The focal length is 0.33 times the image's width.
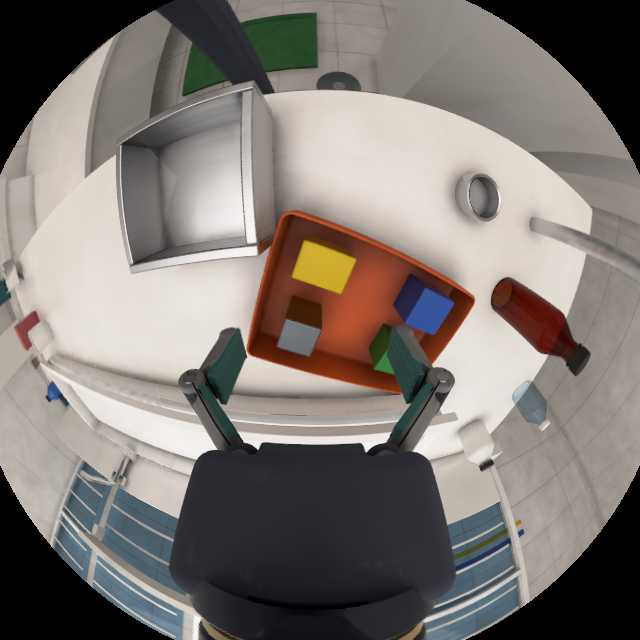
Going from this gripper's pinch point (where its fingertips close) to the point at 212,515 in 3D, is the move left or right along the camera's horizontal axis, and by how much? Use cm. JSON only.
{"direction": "left", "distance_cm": 2.3}

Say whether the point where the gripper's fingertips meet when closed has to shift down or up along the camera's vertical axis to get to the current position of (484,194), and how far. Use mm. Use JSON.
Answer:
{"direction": "up", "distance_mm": 165}

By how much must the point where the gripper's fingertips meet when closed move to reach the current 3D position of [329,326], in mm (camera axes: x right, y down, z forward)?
(14, -6, 128)

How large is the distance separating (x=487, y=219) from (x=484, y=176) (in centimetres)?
5.0

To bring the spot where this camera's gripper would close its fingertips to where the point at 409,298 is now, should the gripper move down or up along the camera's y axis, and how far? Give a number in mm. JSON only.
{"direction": "up", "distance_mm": 37}

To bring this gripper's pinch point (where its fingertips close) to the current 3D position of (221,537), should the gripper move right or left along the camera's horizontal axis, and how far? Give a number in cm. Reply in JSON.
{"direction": "left", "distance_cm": 2.0}

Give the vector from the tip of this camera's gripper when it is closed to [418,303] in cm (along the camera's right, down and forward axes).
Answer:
(10.1, -3.1, 6.0)

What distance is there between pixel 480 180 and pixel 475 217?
54 millimetres

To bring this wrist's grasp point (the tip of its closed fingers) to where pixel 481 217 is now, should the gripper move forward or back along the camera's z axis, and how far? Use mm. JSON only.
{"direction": "forward", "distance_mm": 31}

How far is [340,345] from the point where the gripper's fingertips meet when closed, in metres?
0.147

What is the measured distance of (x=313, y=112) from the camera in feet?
0.457

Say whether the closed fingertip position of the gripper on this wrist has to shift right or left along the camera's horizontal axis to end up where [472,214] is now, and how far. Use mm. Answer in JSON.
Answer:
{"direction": "right", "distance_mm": 169}

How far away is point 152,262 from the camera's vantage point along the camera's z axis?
15.0cm

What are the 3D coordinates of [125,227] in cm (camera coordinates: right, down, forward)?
(-18.8, -8.9, 12.9)

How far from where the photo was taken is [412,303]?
20.3cm

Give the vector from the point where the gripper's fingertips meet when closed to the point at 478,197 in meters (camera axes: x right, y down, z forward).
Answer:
(0.191, -0.160, 0.036)

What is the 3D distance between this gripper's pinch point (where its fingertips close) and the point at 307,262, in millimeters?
81

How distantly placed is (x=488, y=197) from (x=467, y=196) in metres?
0.055

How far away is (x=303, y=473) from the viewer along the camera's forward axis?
0.044 metres

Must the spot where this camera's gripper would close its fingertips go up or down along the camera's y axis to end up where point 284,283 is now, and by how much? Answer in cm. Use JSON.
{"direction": "up", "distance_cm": 5.5}
